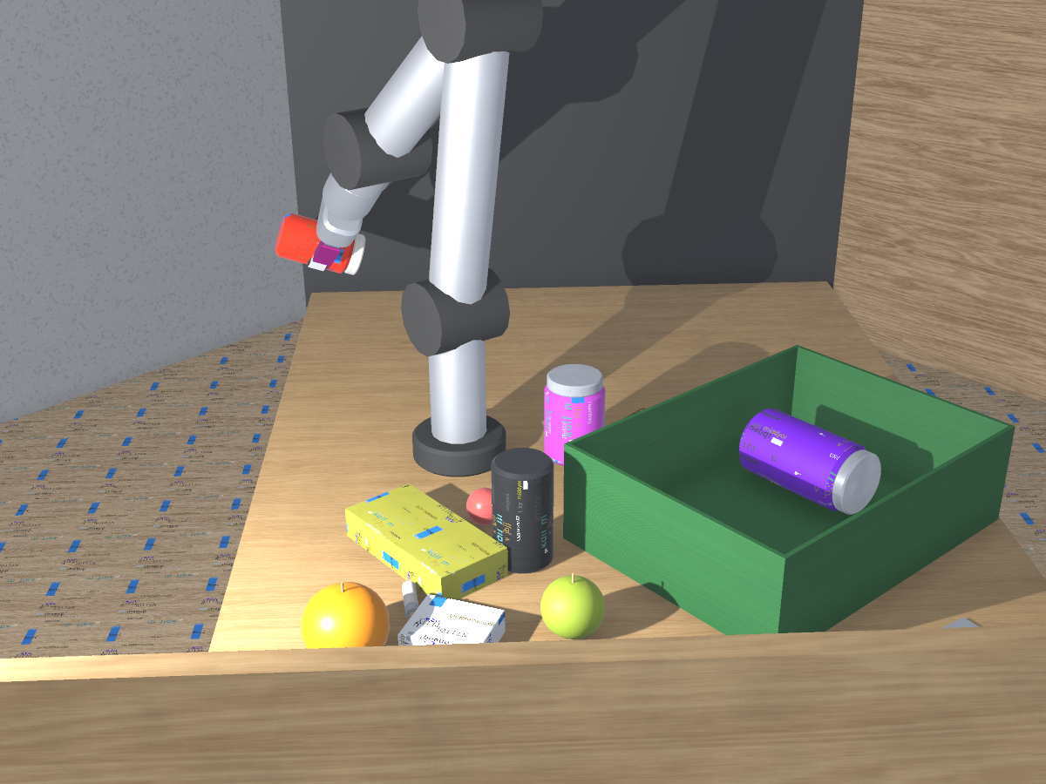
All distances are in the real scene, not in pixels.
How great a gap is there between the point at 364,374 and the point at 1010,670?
1237mm

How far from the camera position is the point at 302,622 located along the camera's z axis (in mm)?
1203

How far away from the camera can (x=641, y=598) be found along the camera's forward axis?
1.318m

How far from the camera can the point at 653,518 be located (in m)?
1.295

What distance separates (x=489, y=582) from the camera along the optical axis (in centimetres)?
134.1

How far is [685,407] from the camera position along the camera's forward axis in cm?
148.7

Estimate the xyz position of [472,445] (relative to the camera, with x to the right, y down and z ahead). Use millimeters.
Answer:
(-61, 65, 1549)

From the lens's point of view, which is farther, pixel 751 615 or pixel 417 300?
pixel 417 300

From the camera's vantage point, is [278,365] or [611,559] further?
[278,365]

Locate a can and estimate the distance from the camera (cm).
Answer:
[523, 508], 132.1 cm

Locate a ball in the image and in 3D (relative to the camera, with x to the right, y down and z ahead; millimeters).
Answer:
(480, 506), at (-47, 128, 1425)

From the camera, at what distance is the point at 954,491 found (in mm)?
1356

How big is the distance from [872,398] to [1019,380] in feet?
8.357

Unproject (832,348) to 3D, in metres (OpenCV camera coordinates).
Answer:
(0.459, -0.064, 1.891)

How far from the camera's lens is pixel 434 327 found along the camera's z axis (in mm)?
1467

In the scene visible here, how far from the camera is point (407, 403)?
1.733 meters

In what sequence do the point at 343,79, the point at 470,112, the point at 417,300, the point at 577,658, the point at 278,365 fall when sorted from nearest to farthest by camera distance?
the point at 577,658 < the point at 470,112 < the point at 417,300 < the point at 343,79 < the point at 278,365

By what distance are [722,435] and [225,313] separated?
291.9 cm

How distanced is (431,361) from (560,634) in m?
0.420
